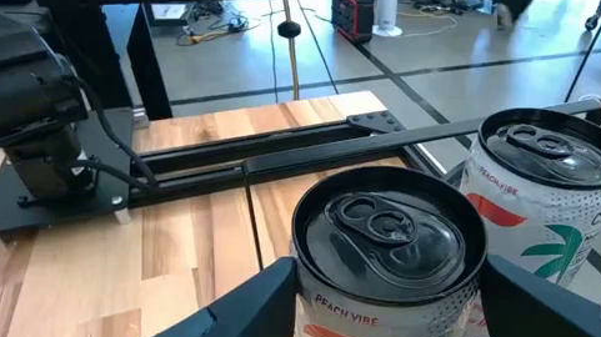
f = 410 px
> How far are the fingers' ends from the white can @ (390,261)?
roughly 0.4 centimetres
